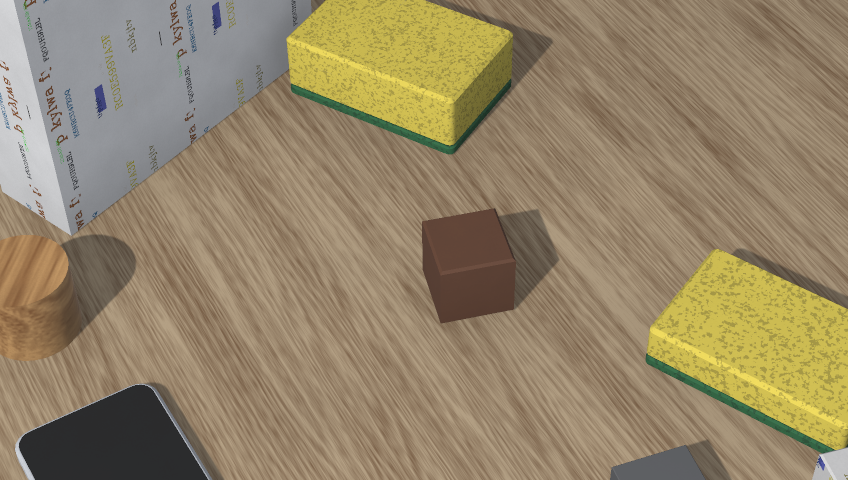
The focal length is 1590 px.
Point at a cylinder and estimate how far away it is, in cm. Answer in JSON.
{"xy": [36, 298], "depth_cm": 76.1}
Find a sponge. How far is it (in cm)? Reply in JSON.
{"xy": [402, 67], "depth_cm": 87.8}
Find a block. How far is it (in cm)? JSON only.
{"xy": [468, 265], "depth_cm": 77.6}
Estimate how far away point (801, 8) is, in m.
0.976
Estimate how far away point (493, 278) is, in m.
0.785
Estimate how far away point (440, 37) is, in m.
0.896
